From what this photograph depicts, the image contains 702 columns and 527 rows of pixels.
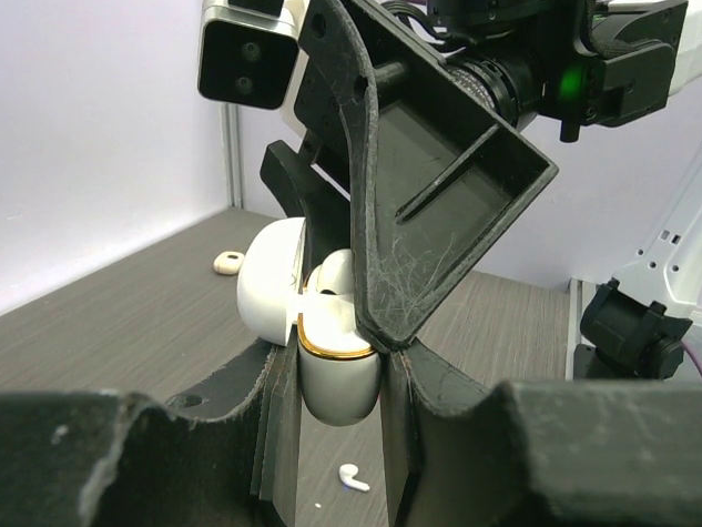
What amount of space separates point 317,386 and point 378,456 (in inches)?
13.93

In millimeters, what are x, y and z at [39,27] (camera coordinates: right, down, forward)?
(-410, -311, 570)

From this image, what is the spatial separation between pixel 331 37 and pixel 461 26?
0.090 metres

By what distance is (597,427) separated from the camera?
0.106ft

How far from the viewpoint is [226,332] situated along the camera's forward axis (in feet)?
1.898

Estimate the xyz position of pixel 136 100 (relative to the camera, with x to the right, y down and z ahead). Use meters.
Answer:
(-0.359, -0.274, 0.727)

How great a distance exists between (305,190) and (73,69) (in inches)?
24.77

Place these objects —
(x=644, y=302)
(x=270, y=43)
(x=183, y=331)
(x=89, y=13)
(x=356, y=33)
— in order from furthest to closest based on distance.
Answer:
1. (x=89, y=13)
2. (x=183, y=331)
3. (x=644, y=302)
4. (x=270, y=43)
5. (x=356, y=33)

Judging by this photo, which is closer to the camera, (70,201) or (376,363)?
(376,363)

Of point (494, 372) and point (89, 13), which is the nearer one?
point (494, 372)

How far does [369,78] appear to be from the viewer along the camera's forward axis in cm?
13.3

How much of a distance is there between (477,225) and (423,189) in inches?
0.77

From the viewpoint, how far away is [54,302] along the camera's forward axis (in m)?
0.616

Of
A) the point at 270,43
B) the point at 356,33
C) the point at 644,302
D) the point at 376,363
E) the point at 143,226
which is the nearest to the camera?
the point at 376,363

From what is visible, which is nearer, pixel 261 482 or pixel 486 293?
pixel 261 482

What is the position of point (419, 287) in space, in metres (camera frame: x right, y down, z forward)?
(0.018, 0.006, 0.113)

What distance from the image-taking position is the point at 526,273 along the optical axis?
0.791 metres

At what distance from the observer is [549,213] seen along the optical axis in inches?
28.89

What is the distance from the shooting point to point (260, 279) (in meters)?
0.100

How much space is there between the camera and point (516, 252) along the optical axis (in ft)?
2.564

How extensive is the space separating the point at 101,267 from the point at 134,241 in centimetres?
9.4

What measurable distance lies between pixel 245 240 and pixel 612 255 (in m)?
0.648

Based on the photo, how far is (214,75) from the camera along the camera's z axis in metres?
0.201
